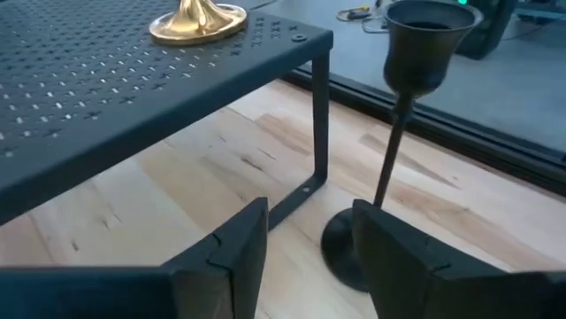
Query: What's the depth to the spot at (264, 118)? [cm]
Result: 34.5cm
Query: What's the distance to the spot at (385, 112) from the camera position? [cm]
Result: 32.6cm
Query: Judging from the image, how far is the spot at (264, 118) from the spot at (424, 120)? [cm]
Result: 17.8cm
